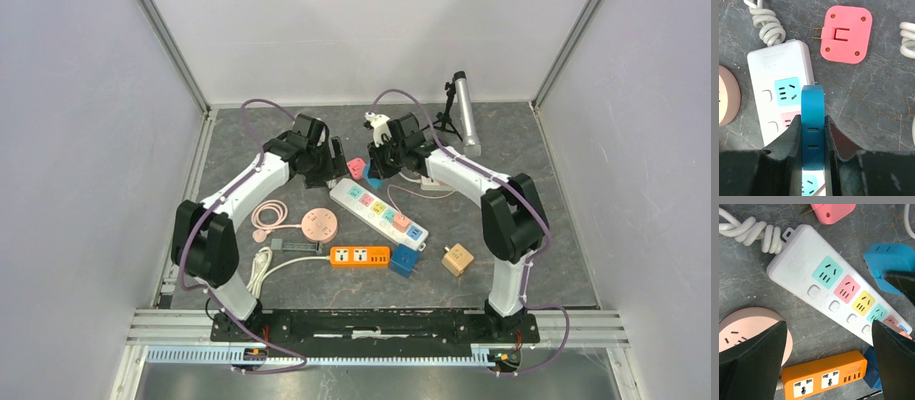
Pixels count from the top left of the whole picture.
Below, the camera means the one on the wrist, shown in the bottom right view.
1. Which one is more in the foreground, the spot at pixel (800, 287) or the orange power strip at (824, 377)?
The spot at pixel (800, 287)
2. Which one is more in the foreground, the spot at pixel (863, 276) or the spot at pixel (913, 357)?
The spot at pixel (913, 357)
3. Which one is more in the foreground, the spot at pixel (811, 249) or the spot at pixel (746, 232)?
The spot at pixel (746, 232)
